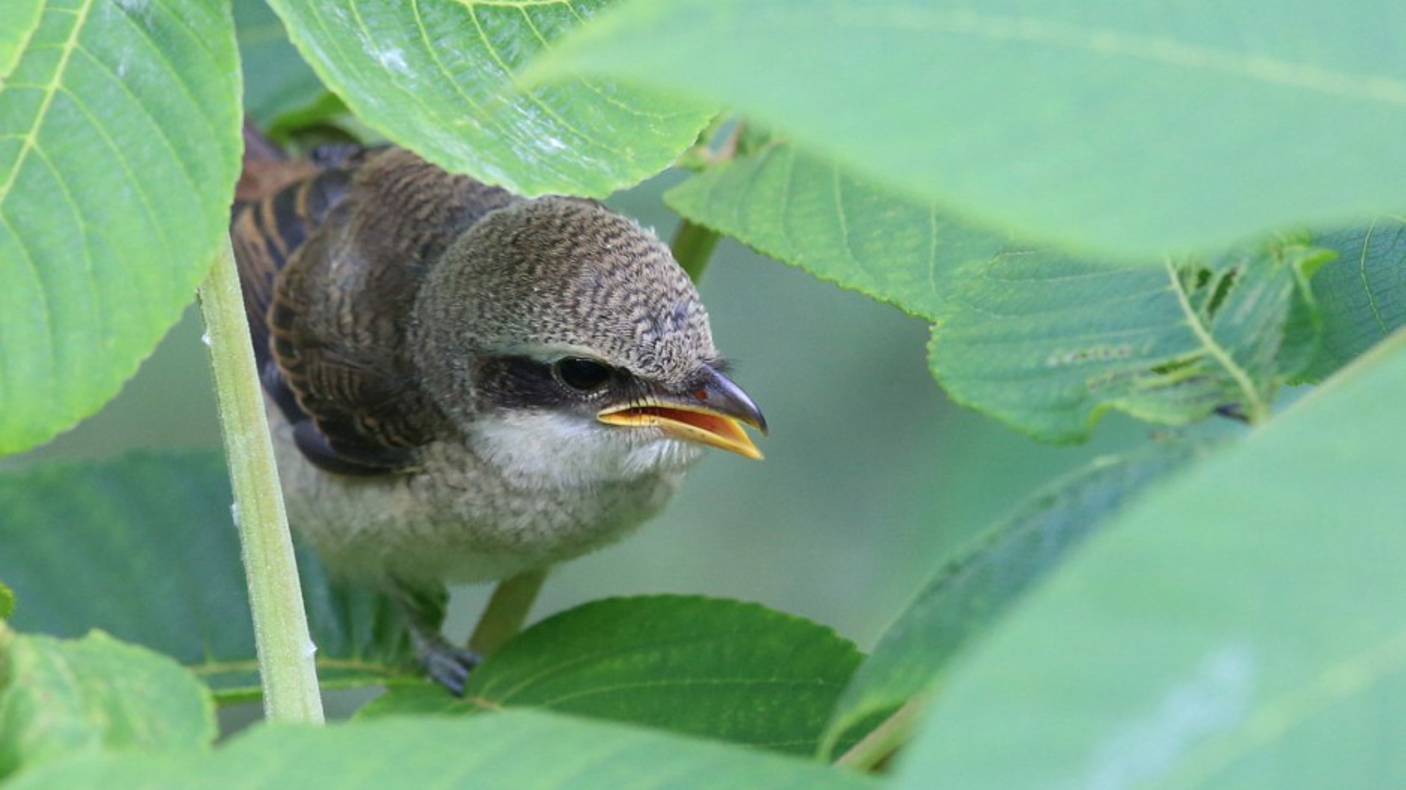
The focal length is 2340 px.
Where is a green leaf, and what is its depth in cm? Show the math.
Pixel: (663, 672)
Edges: (362, 712), (851, 672)
Span in the image = sqrt((851 - 362)^2 + (712 - 672)^2) = 491 px
Actual span: about 5.4 cm
Depth = focal length * actual span / span in the image = 2340 * 5.4 / 491 = 25.7 cm
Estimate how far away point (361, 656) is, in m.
0.310
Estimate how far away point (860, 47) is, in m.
0.165
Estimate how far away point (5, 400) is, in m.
0.207
